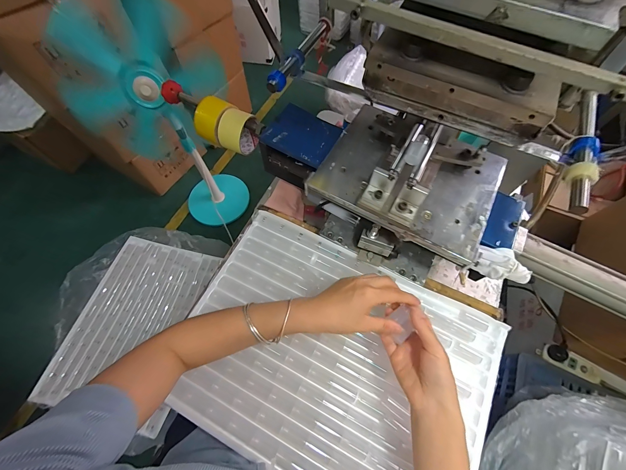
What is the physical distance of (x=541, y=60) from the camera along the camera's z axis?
0.579ft

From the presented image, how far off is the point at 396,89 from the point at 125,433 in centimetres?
40.9

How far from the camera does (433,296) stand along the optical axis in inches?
17.89

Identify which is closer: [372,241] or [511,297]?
[372,241]

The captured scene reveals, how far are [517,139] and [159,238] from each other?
944mm

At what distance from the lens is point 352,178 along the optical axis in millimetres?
409

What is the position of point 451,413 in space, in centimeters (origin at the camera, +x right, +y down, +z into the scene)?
(14.8, 19.0, 28.8)

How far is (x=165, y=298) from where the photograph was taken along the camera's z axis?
0.79 meters

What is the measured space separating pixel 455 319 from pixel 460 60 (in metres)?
0.37

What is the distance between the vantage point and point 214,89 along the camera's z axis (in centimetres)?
121.3

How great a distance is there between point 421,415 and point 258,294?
0.911 ft

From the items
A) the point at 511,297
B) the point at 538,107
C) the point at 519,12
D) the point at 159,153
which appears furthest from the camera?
the point at 159,153

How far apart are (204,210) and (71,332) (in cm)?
62.8

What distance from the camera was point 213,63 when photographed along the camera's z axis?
44.82 inches

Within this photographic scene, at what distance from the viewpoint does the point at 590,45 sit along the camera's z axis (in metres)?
0.17

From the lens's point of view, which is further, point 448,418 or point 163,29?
point 163,29

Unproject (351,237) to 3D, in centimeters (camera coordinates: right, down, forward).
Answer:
(7.0, 0.5, 48.6)

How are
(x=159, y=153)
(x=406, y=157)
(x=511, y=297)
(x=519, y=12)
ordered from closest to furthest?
(x=519, y=12)
(x=406, y=157)
(x=511, y=297)
(x=159, y=153)

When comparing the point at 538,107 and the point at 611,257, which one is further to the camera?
the point at 611,257

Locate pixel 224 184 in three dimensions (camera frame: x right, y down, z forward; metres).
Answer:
(-0.415, -0.237, 1.269)

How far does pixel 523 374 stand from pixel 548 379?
0.06m

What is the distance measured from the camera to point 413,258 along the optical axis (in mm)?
472

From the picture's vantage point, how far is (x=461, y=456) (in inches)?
11.01
